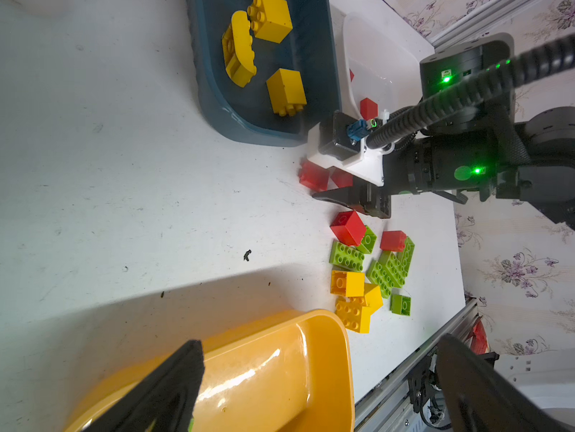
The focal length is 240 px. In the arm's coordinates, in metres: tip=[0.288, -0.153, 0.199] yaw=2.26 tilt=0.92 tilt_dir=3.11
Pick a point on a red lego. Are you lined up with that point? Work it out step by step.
Red lego: pixel (347, 227)
Going straight down, the gripper lands at: (198, 295)
Offset right in the image ~ 0.182 m
Offset up in the image ~ 0.074 m
Image right, in the arm's axes = (cos(yaw), sin(yaw)) = (cos(2.26), sin(2.26)) = (-0.636, 0.772)
Image up, in the arm's axes = (-sin(yaw), cos(yaw)) = (-0.772, -0.636)
Move = offset right * image right + offset up * image up = 0.182 * (-0.636, 0.772) + 0.074 * (-0.772, -0.636) = (-0.173, 0.093) m
New position = tip + move = (0.288, -0.153) + (-0.173, 0.093) = (0.115, -0.060) m
Length of the move = sqrt((-0.173)**2 + 0.093**2) = 0.196 m
Lined up (within 0.02 m)? 0.196 >= 0.02, so no
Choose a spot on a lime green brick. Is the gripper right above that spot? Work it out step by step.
Lime green brick: pixel (345, 257)
Going straight down, the gripper lands at: (198, 295)
Offset right in the image ~ 0.198 m
Offset up in the image ~ 0.035 m
Image right, in the arm's axes = (cos(yaw), sin(yaw)) = (cos(2.26), sin(2.26)) = (-0.636, 0.772)
Image up, in the arm's axes = (-sin(yaw), cos(yaw)) = (-0.772, -0.636)
Move = offset right * image right + offset up * image up = 0.198 * (-0.636, 0.772) + 0.035 * (-0.772, -0.636) = (-0.153, 0.131) m
New position = tip + move = (0.288, -0.153) + (-0.153, 0.131) = (0.135, -0.022) m
Length of the move = sqrt((-0.153)**2 + 0.131**2) = 0.201 m
Lined up (within 0.02 m)? 0.201 >= 0.02, so no
